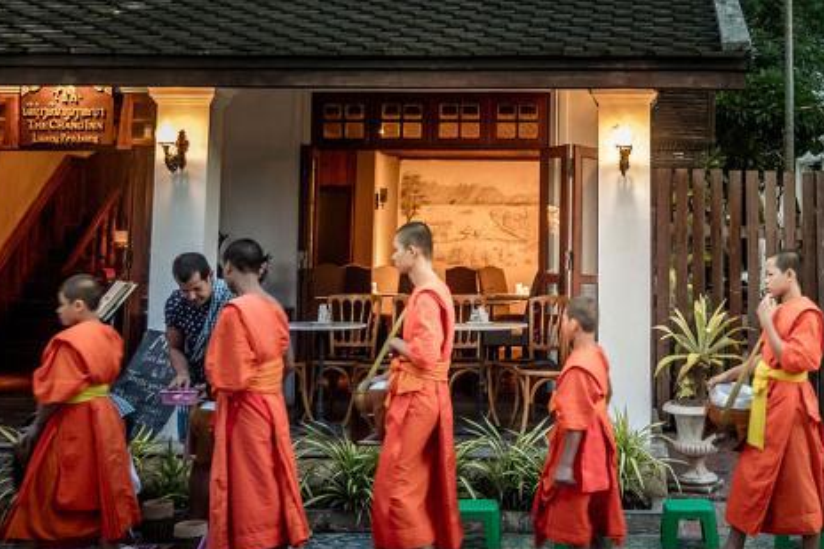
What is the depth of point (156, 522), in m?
6.328
